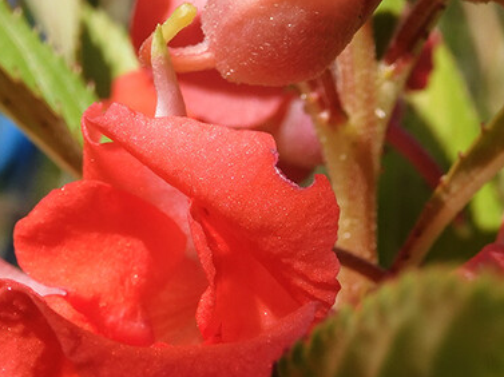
Which of these is closer to the viewer: the point at (x=282, y=107) or the green serrated leaf at (x=484, y=352)? Answer: That's the green serrated leaf at (x=484, y=352).
I'm wondering how far the red flower at (x=71, y=357) is from the green serrated leaf at (x=484, y=352). Answer: Somewhere around 0.029 m.
From where this photo was taken, how far away is the red flower at (x=71, y=357)? Answer: Around 0.121 m.
Distance, the point at (x=116, y=233) to the point at (x=282, y=107)? Answer: The distance is about 0.032 m.
What distance is the thick plant stem at (x=356, y=154) from the camera at? Answer: 0.154 m, roughly.
